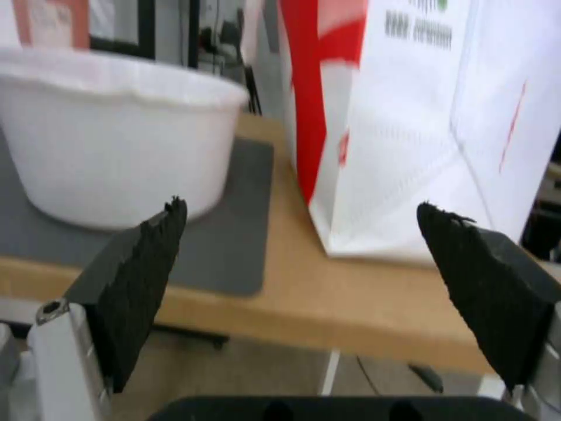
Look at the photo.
Q: Which is at a greater distance from the camera, point <102, 321> or point <409, 217>?
A: Point <409, 217>.
Q: Say the depth of point <302, 148>.
A: About 0.294 m.
Q: Along the viewing direction, how far away is point <410, 142>?
A: About 0.238 m.
Q: What's the camera depth reading for point <495, 74>?
A: About 0.227 m.
Q: If I drew a straight line from point <102, 321> to point <410, 142>, how long would it be?
A: About 0.236 m.
